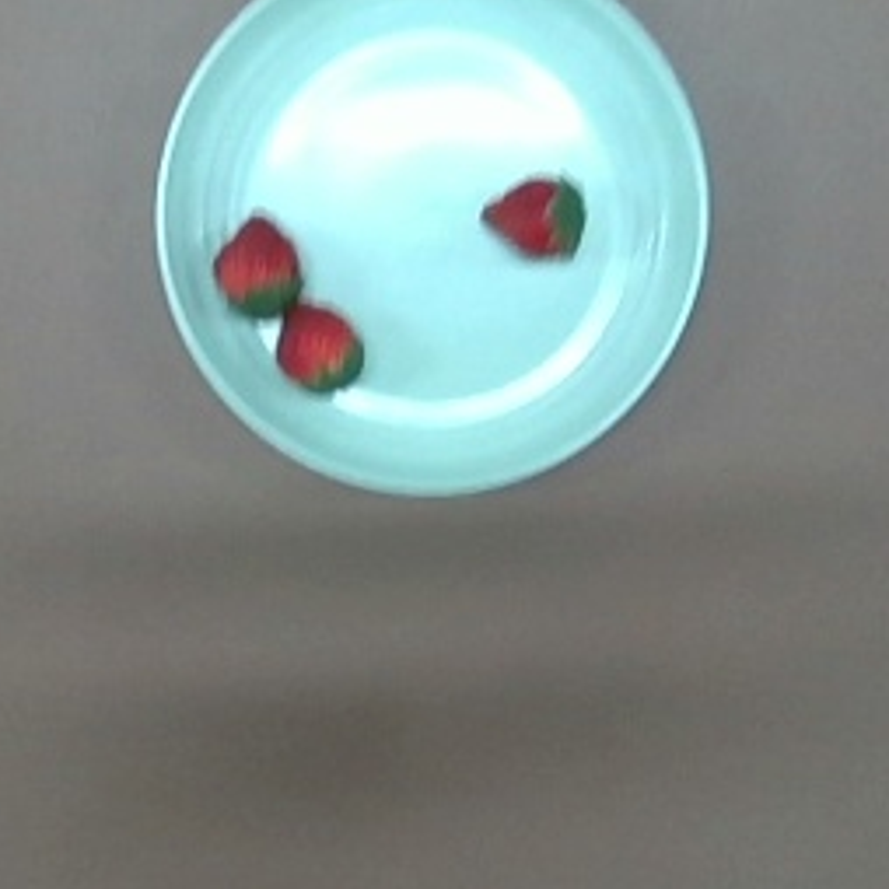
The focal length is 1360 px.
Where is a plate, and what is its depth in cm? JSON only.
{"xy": [407, 75], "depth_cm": 49.9}
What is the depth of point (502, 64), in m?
0.496
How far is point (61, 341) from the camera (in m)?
0.527
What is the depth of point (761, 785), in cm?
53.6
